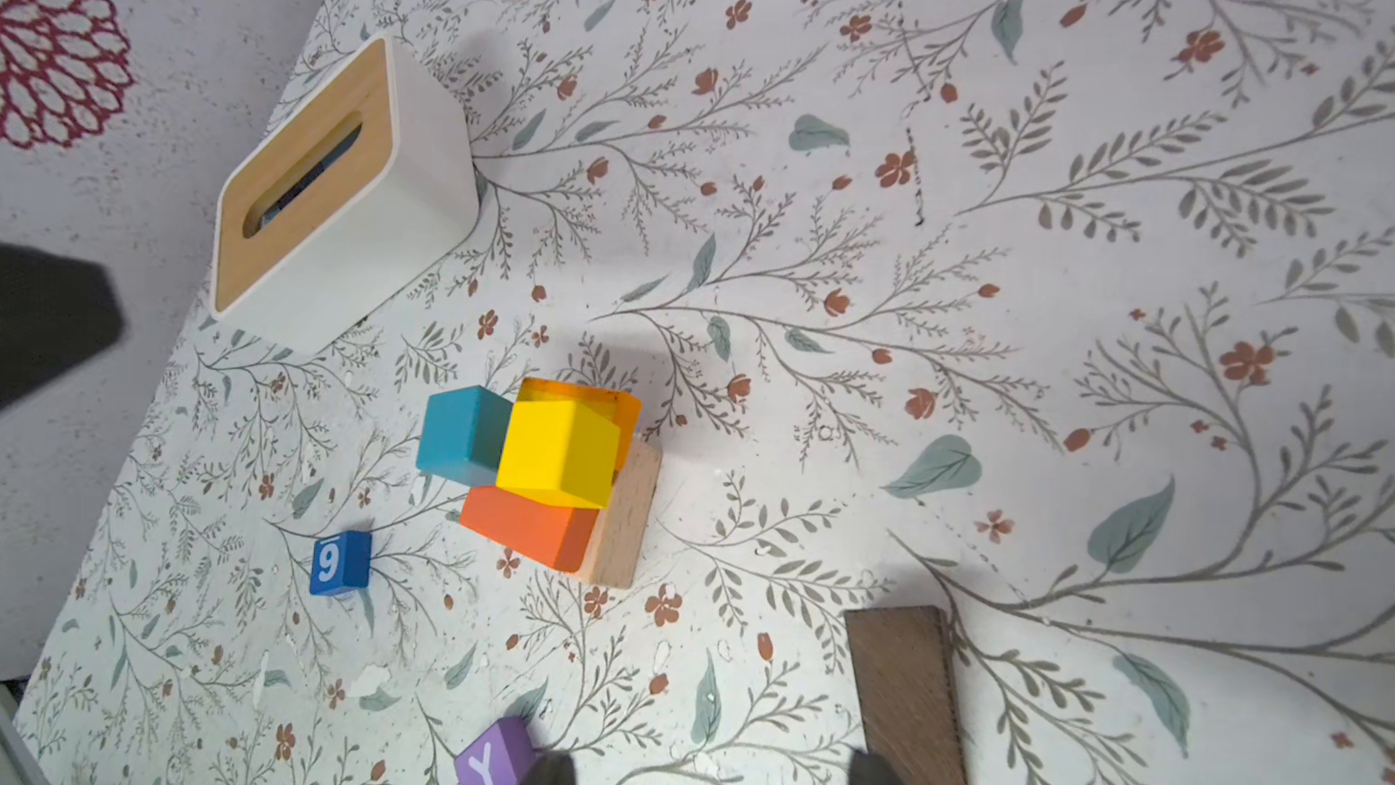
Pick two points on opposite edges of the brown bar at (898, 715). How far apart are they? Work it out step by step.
Actual size ≈ 3.0 cm
Endpoints: (862, 719), (958, 709)
Size in pixels = √((958 − 862)² + (719 − 709)²) = 97 px
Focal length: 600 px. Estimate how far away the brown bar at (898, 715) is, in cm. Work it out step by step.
Distance = focal length × actual size / size in pixels = 600 × 3.0 / 97 = 18.6 cm
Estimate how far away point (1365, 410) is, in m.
0.17
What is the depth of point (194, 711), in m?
0.39
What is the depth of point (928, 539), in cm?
21.4
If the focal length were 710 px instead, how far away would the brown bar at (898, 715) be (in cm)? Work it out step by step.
Distance = focal length × actual size / size in pixels = 710 × 3.0 / 97 = 22.0 cm
